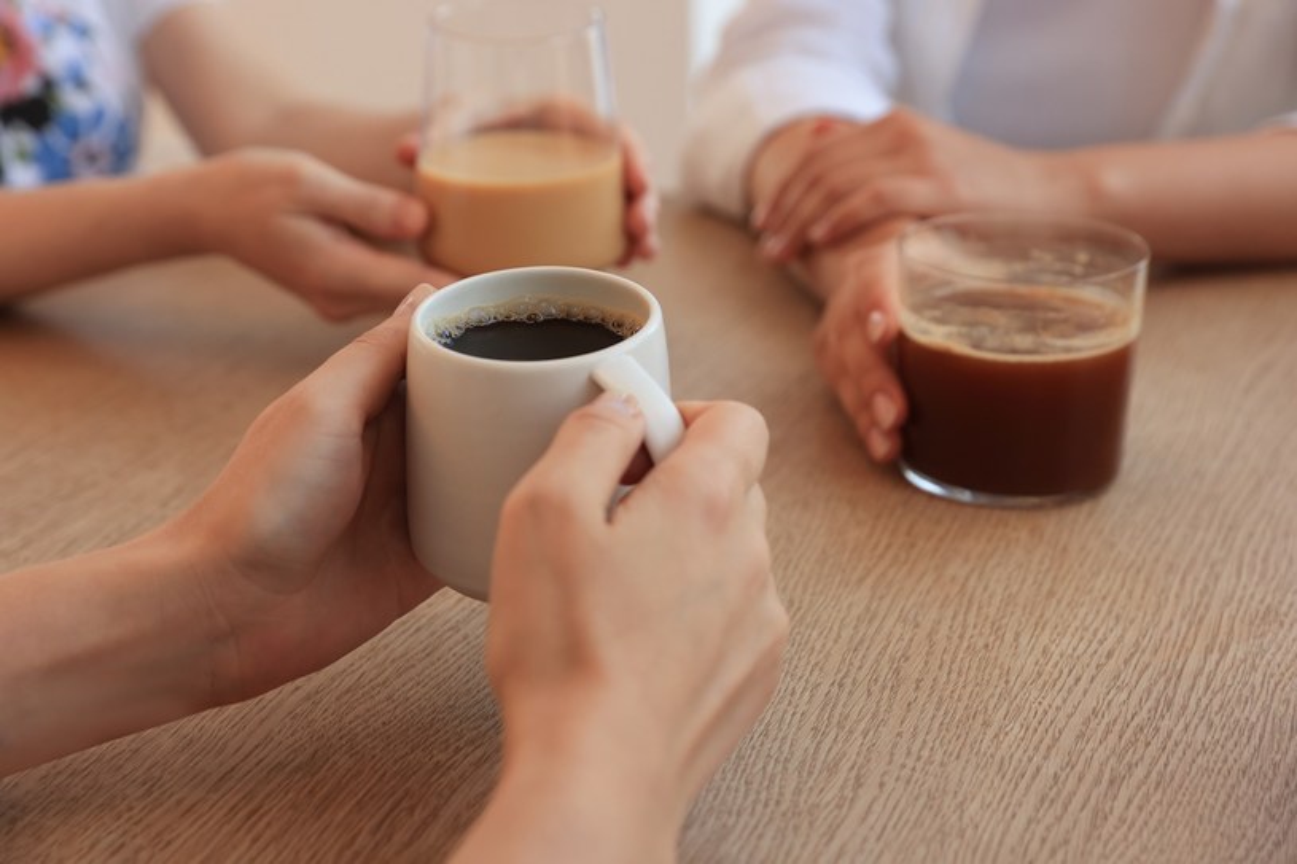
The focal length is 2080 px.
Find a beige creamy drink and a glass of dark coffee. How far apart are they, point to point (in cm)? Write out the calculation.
Beige creamy drink: at (522, 201), depth: about 88.6 cm
Glass of dark coffee: at (1017, 354), depth: about 76.0 cm
Offset in the image plane: about 20.1 cm
Depth offset = 88.6 - 76.0 = 12.6 cm
Straight-line distance = sqrt(offset in the image plane^2 + depth offset^2) = sqrt(20.1^2 + 12.6^2) = 23.7 cm
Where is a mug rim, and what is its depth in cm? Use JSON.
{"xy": [549, 272], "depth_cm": 65.1}
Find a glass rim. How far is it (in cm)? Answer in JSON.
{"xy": [1024, 223], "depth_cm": 81.8}
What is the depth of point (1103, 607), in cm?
70.3
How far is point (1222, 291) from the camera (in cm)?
95.3
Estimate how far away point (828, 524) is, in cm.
76.4
